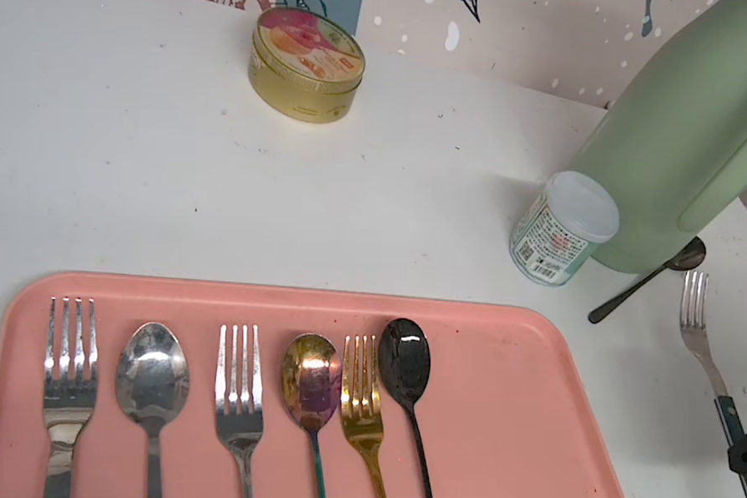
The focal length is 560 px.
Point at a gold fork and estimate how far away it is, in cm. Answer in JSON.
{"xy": [361, 399], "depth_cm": 36.4}
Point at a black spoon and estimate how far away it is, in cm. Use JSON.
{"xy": [406, 351], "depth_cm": 37.4}
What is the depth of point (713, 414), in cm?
50.0
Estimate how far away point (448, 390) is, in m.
0.399
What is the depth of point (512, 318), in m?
0.457
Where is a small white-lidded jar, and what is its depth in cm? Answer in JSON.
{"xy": [572, 219], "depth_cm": 45.2}
